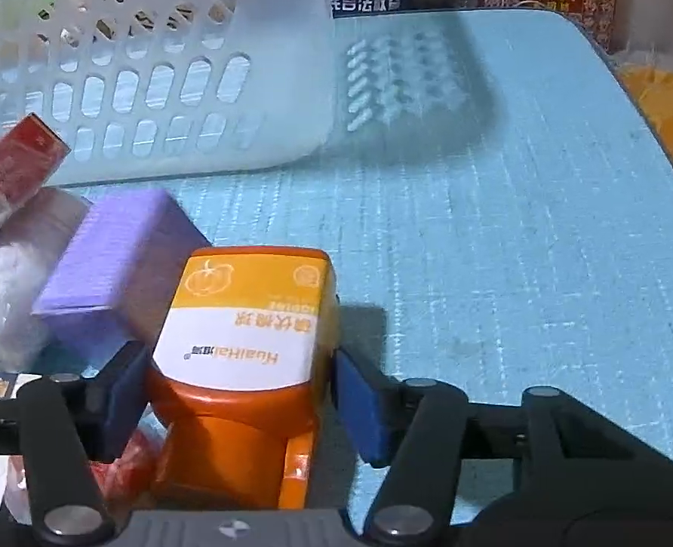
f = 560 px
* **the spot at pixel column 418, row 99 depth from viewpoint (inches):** 11
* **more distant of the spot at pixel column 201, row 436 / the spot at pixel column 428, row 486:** spot at pixel column 201, row 436
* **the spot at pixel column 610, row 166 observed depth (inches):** 9
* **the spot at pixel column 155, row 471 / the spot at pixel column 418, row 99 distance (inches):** 9
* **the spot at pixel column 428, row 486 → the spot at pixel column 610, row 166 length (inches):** 8
